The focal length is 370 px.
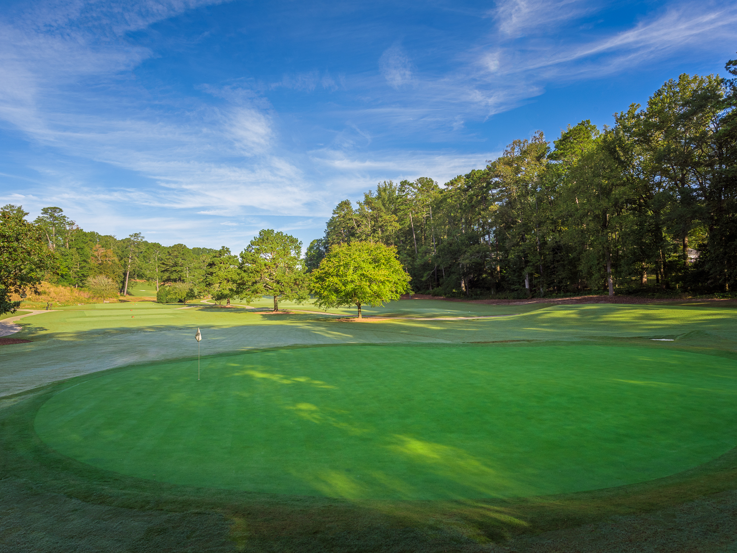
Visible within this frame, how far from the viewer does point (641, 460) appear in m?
5.09

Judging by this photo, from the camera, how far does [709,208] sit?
30128mm

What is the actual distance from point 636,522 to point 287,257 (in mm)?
41758

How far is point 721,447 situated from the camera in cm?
542

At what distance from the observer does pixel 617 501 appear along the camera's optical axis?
4060 millimetres

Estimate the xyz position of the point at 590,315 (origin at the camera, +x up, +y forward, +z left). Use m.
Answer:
(-2.90, 27.97, -16.44)

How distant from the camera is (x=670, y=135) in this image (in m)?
33.8

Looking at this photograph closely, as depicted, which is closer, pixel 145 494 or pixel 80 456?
pixel 145 494

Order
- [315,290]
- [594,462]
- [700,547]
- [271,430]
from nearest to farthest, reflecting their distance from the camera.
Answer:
1. [700,547]
2. [594,462]
3. [271,430]
4. [315,290]

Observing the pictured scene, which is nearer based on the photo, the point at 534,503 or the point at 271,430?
the point at 534,503

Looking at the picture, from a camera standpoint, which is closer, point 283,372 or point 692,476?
point 692,476

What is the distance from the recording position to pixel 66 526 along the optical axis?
360cm

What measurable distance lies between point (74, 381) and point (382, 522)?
11272 millimetres

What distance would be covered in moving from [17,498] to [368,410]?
5.26 m

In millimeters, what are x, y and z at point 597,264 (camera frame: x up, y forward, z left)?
(1284, 39478, -23950)

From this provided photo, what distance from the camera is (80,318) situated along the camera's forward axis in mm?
39804

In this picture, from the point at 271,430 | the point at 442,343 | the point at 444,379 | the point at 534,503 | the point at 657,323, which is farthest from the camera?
the point at 657,323

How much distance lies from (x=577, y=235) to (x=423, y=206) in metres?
39.2

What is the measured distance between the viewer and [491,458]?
17.2 ft

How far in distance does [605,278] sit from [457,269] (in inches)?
1017

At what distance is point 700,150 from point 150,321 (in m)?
51.5

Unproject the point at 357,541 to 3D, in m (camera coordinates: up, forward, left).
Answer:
(-2.41, 3.37, 0.10)

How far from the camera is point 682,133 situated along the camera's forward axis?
33.2 meters
